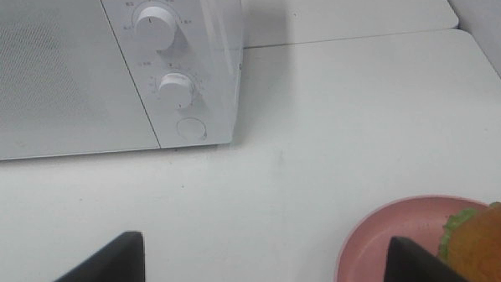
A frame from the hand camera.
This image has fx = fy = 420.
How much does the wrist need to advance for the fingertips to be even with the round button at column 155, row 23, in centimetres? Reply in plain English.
Counting only the direction the gripper points, the round button at column 155, row 23 is ahead of the jaw tips by 30.0 cm.
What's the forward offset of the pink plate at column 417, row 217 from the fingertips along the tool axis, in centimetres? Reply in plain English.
Only counting the approach direction, the pink plate at column 417, row 217 is forward of the fingertip plane by 26.9 cm.
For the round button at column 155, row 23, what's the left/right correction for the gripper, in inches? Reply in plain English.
The sideways correction needed to align the end effector with the round button at column 155, row 23 is 3.8 in left.
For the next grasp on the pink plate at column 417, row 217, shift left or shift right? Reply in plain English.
Measured against the claw, the pink plate at column 417, row 217 lies right.
